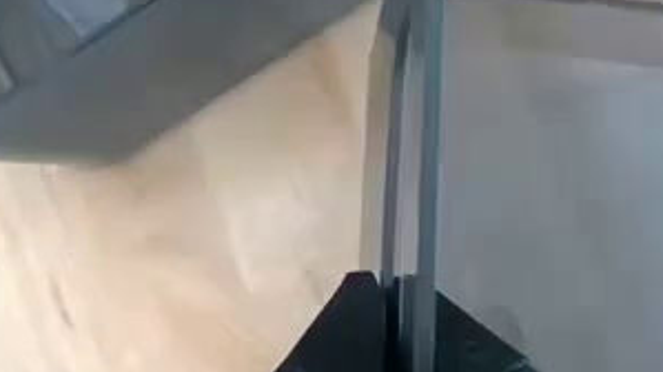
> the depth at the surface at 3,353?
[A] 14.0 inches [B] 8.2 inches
B
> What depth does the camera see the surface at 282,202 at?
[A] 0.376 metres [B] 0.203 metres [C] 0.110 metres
B
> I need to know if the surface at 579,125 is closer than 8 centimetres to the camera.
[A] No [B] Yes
A
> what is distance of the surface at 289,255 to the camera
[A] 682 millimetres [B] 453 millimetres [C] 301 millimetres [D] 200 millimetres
D
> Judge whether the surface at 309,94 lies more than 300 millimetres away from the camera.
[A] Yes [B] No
B
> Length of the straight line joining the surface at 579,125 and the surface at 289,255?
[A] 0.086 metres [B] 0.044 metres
A
